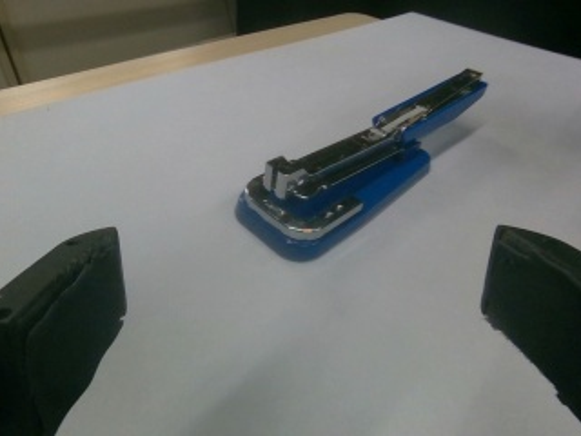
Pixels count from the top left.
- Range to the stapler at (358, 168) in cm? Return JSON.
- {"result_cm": 22.4}
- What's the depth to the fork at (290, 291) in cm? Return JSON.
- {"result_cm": null}
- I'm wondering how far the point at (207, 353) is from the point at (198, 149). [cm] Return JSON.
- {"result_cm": 15.1}
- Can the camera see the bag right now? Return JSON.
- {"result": false}
